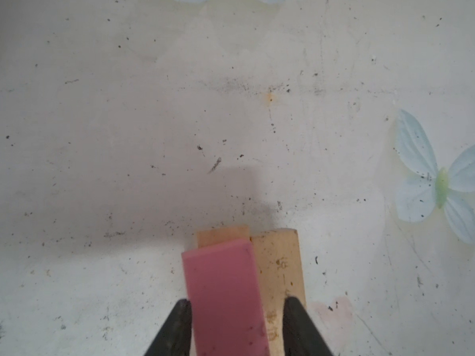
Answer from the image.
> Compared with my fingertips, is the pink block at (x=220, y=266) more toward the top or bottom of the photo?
The pink block at (x=220, y=266) is nearer the top of the photo than the fingertips.
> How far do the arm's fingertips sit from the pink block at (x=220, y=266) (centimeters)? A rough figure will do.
2 cm from the fingertips.
